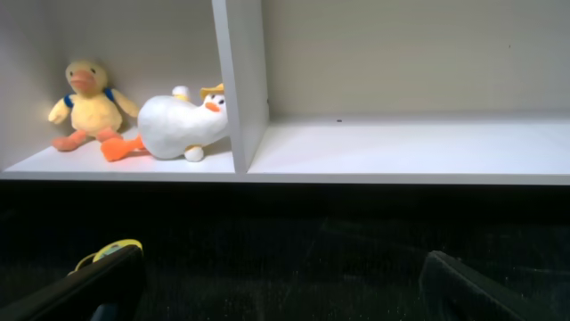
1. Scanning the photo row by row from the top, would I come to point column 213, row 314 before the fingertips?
no
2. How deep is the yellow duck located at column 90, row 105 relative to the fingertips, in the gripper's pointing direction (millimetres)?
320 millimetres
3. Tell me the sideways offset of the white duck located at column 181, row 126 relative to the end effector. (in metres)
left: 0.121 metres
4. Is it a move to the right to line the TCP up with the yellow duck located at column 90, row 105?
no
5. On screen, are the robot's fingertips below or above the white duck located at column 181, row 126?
below
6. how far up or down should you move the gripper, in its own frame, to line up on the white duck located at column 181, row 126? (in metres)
down: 0.046 metres
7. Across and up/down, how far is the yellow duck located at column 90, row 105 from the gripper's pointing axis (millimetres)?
left: 279 millimetres, down: 48 millimetres
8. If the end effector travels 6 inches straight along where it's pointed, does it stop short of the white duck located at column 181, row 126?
yes
